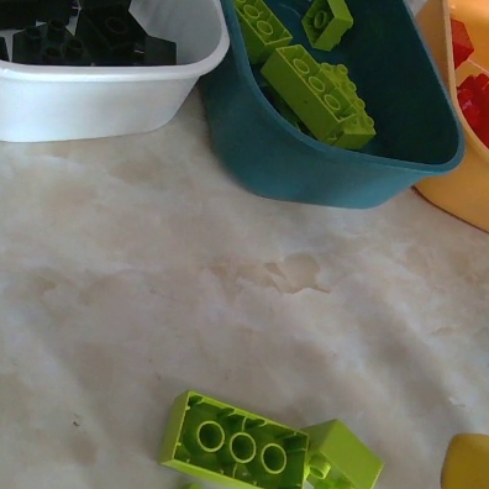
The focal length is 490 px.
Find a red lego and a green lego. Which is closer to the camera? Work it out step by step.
Red lego: at (464, 46), depth ~ 43.6 cm
Green lego: at (220, 442), depth ~ 21.1 cm
Comparison: 21.1 < 43.6
Closer: green lego
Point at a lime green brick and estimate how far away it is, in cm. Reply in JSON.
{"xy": [343, 469], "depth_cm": 21.7}
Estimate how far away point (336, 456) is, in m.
0.219
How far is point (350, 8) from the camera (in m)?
0.398
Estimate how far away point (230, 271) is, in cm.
27.8
